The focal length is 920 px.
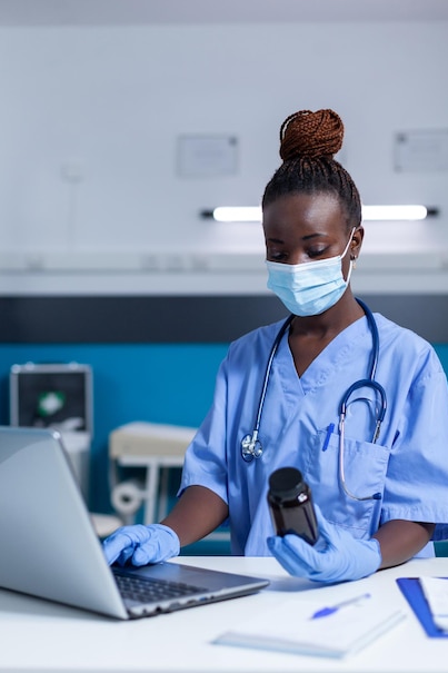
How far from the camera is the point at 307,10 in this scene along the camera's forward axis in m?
3.83

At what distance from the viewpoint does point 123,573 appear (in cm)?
109

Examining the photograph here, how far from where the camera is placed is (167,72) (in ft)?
13.1

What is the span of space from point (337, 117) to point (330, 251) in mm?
238

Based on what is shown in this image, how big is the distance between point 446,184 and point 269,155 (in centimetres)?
76

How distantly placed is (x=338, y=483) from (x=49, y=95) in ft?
10.1

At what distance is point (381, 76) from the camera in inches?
155

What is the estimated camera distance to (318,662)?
0.75 meters

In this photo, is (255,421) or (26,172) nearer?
(255,421)

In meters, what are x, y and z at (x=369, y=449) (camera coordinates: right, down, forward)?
(0.22, 0.17, 1.36)

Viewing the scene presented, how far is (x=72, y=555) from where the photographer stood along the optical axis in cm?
88

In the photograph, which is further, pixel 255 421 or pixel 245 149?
pixel 245 149

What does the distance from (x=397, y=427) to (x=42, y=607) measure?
2.09 feet

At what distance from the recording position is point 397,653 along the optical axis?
78 cm

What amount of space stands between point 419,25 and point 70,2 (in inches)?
58.3

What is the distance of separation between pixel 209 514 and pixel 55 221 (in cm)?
275

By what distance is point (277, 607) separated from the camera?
3.04ft

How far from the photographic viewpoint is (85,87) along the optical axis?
4.02m

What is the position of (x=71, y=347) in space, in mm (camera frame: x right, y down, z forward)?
(-657, 48, 3946)

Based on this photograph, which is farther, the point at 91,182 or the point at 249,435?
the point at 91,182

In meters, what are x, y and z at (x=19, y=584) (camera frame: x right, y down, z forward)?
(-0.22, 0.27, 0.99)
